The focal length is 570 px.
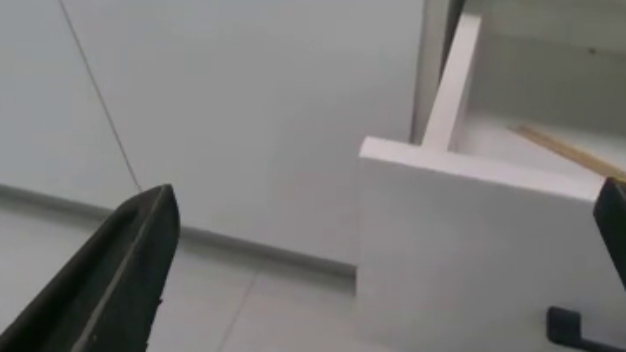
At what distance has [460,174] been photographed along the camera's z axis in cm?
30.2

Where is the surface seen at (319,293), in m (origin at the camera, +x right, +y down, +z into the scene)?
(0.011, 0.187, 0.884)

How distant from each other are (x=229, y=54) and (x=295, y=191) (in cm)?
19.7

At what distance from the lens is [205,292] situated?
897 mm

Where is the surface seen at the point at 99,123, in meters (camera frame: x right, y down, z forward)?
(-0.272, -0.065, 0.748)

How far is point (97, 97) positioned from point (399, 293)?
0.49 m

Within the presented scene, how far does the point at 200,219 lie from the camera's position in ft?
2.71

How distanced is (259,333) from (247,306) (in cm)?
5.3

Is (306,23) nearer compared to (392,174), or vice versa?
(392,174)

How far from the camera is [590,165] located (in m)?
0.55

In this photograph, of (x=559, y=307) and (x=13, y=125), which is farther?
(x=13, y=125)

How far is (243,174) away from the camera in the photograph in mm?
728

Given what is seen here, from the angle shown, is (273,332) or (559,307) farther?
(273,332)

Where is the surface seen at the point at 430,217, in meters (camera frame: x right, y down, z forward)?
(0.070, 0.025, 0.331)

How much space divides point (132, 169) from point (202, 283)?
0.735ft

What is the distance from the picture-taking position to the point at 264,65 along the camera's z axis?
602 mm

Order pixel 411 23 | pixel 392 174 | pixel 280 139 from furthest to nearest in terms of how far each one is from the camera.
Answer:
pixel 280 139, pixel 411 23, pixel 392 174

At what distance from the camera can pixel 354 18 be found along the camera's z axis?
533mm

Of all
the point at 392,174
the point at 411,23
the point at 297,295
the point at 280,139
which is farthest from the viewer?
the point at 297,295

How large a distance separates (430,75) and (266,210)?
31.7 cm

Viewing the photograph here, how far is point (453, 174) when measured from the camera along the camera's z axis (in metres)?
0.30

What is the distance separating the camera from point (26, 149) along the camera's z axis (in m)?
0.84

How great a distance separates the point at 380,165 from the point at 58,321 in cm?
24.1
